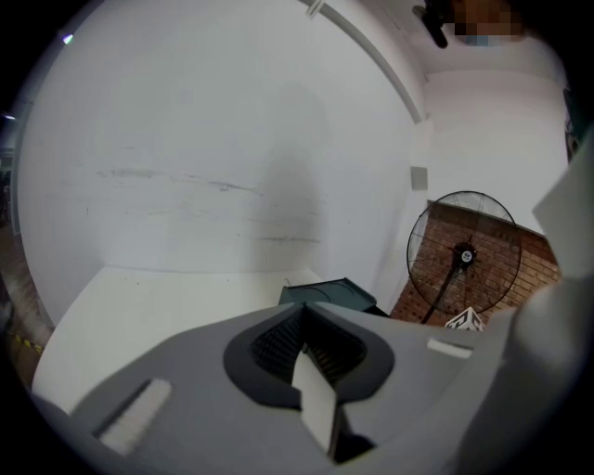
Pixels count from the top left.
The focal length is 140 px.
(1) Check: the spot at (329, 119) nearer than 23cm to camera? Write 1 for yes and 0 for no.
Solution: 0
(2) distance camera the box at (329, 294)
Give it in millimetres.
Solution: approx. 357mm
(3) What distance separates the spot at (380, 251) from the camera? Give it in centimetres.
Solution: approx. 100.4cm
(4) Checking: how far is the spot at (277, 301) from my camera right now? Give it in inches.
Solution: approx. 15.8in
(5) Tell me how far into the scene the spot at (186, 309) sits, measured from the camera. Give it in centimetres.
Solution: approx. 25.6cm
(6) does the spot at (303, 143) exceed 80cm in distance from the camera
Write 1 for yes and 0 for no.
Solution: 0
